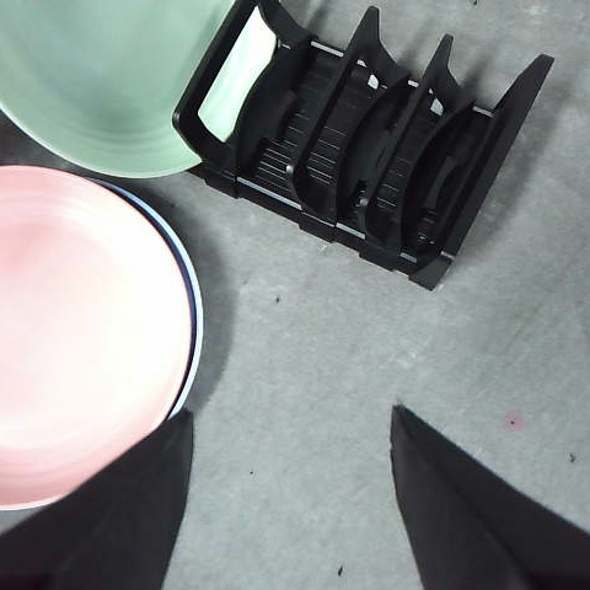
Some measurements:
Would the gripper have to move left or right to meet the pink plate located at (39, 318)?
Left

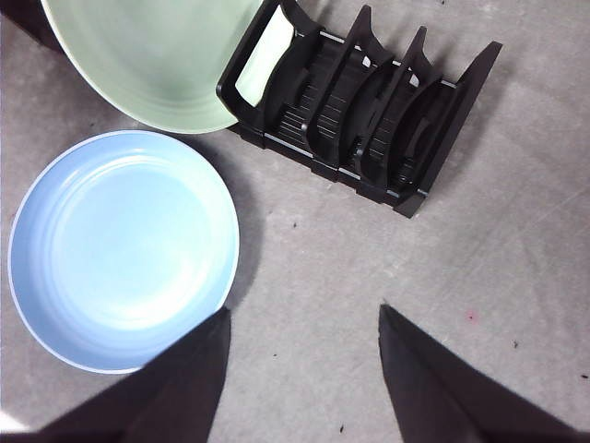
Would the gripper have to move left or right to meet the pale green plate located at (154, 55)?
Left

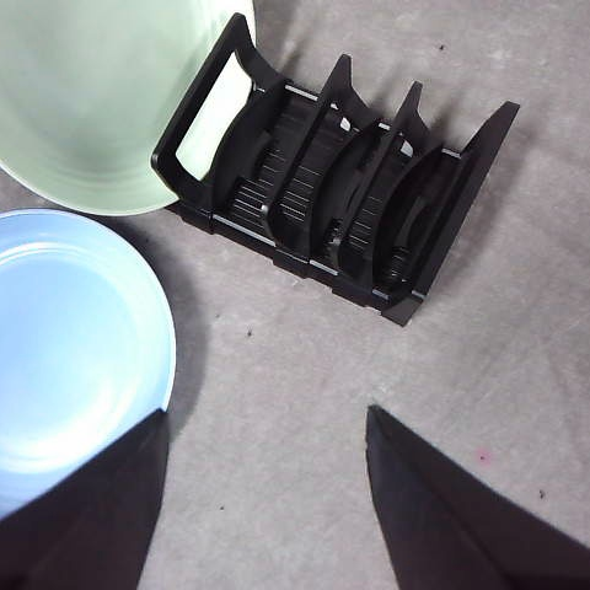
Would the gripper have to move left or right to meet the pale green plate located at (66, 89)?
Left

